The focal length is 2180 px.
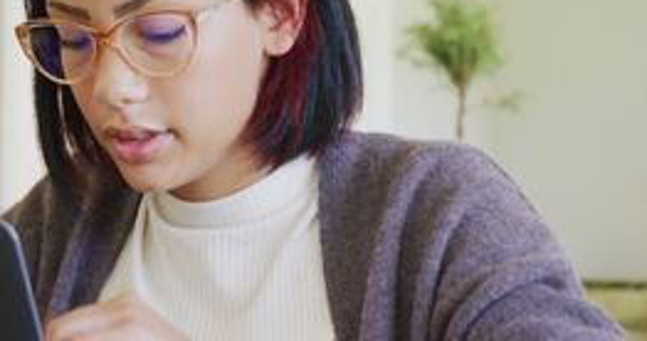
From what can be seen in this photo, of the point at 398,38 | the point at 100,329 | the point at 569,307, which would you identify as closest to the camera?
the point at 100,329

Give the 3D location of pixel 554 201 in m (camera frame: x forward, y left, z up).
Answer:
(9.94, -1.05, -0.14)

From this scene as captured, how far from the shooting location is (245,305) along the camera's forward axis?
163 cm

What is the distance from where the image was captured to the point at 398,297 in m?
1.53

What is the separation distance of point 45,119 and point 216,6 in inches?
11.4

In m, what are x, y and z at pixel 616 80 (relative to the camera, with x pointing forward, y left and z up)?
(9.75, -1.30, 0.40)

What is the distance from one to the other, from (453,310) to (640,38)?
835 centimetres

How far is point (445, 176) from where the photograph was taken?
1.54 metres

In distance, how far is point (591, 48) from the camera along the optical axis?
9.80 metres

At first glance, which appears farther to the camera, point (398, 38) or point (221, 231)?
point (398, 38)

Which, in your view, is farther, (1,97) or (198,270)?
(1,97)

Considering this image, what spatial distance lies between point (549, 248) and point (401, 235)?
4.8 inches

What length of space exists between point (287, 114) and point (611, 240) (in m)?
8.27

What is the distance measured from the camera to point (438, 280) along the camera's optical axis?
1.49 m

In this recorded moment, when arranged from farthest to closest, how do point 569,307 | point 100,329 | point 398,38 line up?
point 398,38 → point 569,307 → point 100,329

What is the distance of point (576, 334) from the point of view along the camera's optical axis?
54.3 inches

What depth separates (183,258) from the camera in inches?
65.8

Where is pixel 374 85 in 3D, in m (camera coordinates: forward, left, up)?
(8.70, -0.20, 0.34)

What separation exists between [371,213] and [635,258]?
824cm

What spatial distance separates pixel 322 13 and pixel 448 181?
0.53ft

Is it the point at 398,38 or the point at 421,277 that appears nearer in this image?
the point at 421,277

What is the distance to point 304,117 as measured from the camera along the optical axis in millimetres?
1604

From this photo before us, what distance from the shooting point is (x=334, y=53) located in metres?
1.61
